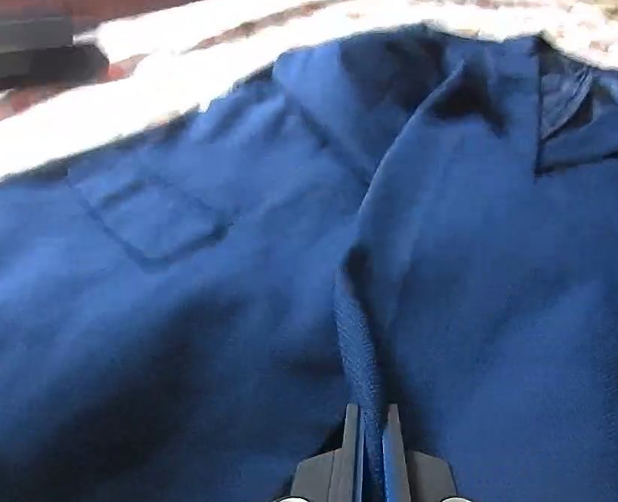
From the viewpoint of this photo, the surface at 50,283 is 18.8 cm away.
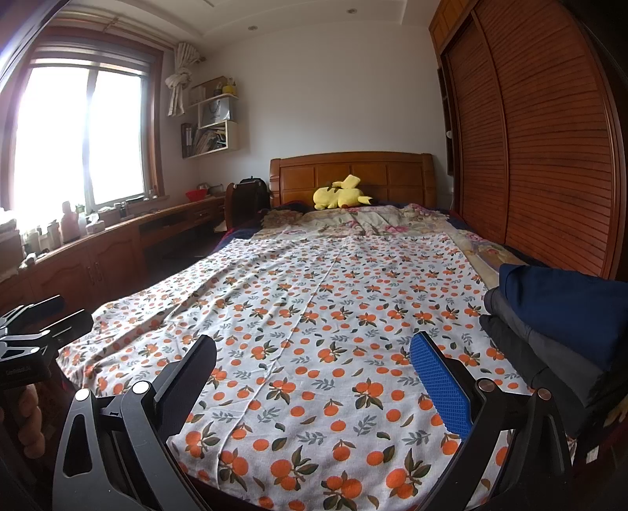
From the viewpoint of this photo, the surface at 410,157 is 184.7 cm away.
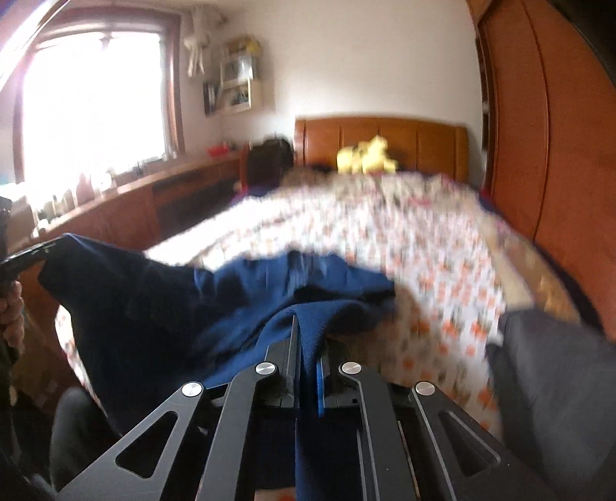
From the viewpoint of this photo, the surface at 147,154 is 154.6 cm away.
